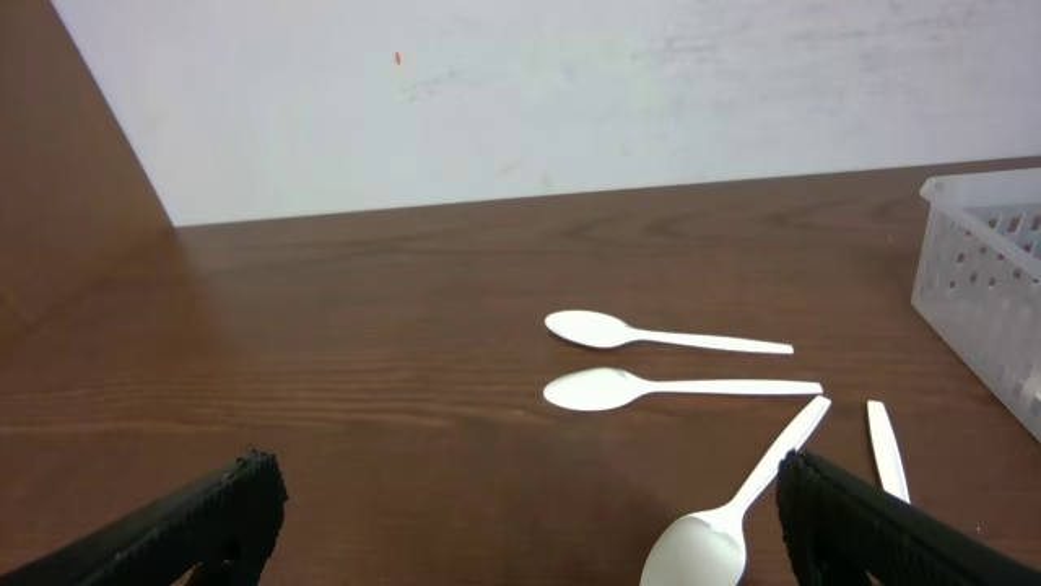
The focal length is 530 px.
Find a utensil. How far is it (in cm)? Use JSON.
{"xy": [597, 389], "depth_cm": 34.2}
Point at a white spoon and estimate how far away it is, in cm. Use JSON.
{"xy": [700, 555], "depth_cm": 24.0}
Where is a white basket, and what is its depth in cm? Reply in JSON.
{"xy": [978, 282], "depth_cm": 29.6}
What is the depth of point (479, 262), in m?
0.500
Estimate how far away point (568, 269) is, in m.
0.471
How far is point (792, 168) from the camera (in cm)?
55.9
